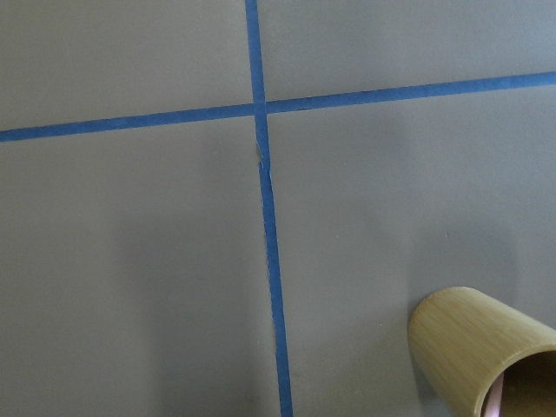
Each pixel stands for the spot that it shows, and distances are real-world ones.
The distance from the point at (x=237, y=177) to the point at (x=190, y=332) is 13.7 centimetres.
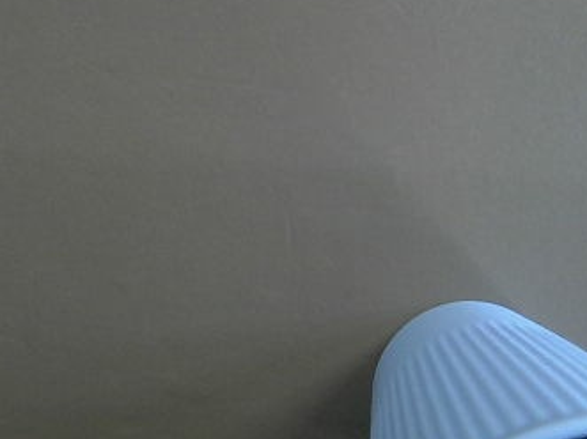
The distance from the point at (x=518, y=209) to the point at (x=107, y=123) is 12.2 centimetres.
